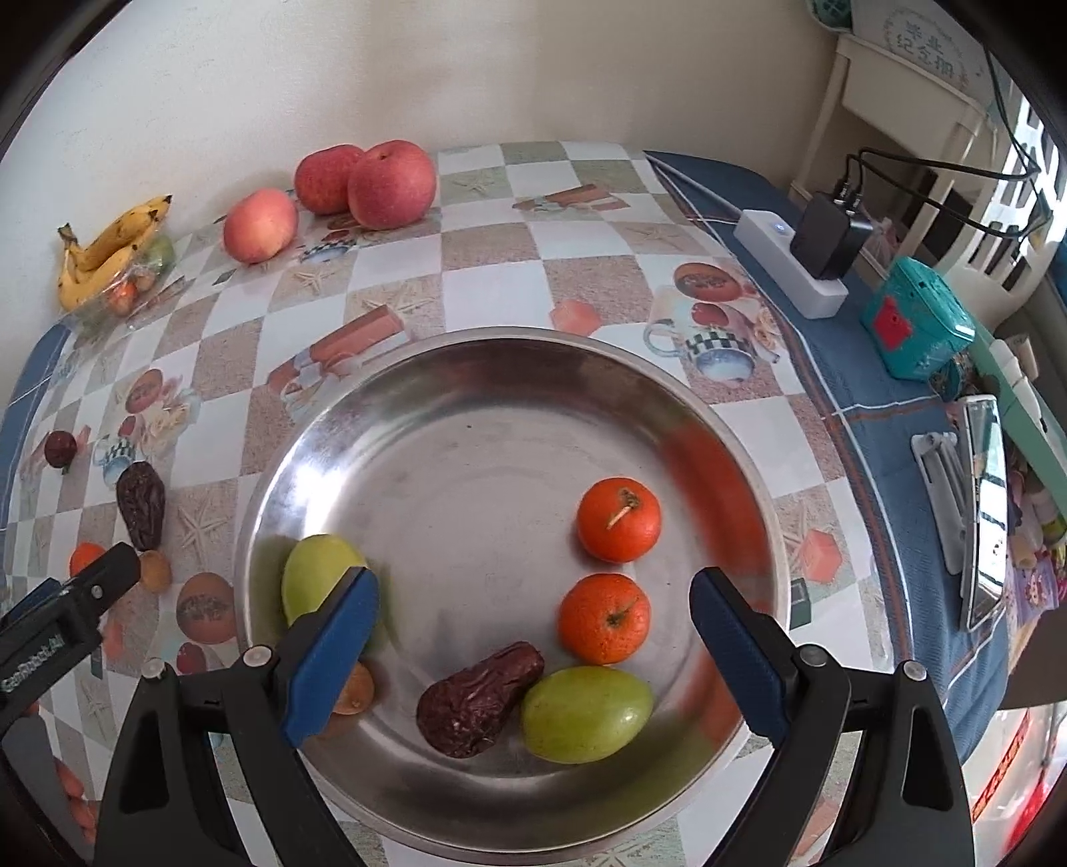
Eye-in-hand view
Q: how wide the small orange at column 620, row 519 is? Tell me briefly.
A: roughly 3.5 cm
Q: What depth would a depth sensor at the camera report for the white power strip at column 765, row 233? Tell me briefly.
A: 26.6 cm.
Q: Which is farther away in this picture, the green fruit at column 583, row 711 or the bowl at column 453, row 465? Answer in a sentence.
A: The more distant is the bowl.
Q: Please tell me the depth of the small orange at column 620, row 519 as seen from the camera. Tell me briefly.
A: Depth: 15.4 cm.
